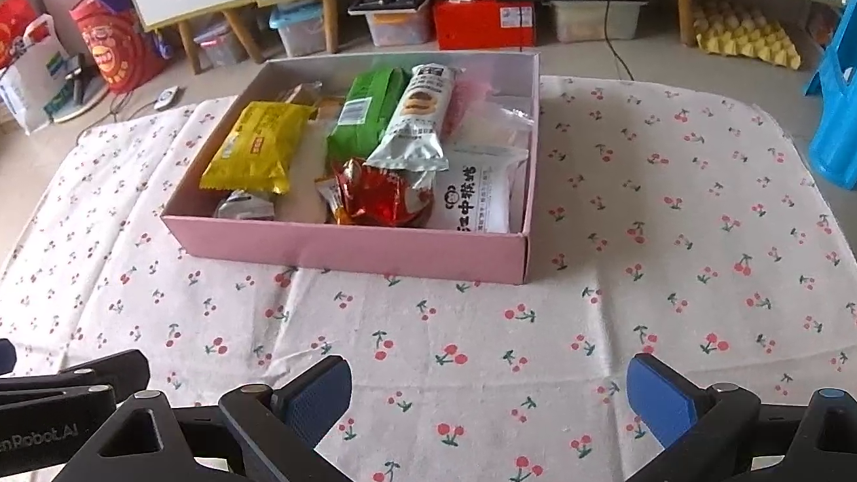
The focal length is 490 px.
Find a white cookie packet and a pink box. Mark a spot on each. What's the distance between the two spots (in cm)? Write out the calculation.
White cookie packet: at (473, 192), depth ≈ 29.7 cm
Pink box: at (440, 254), depth ≈ 27.6 cm
Difference across the image ≈ 4.1 cm
Depth difference = 29.7 - 27.6 = 2.1 cm
Straight-line distance = sqrt(difference across the image^2 + depth difference^2) = sqrt(4.1^2 + 2.1^2) = 4.6 cm
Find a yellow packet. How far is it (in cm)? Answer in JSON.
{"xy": [254, 159], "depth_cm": 29.3}
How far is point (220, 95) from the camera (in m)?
1.07
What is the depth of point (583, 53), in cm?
104.0
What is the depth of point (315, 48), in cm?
113.4
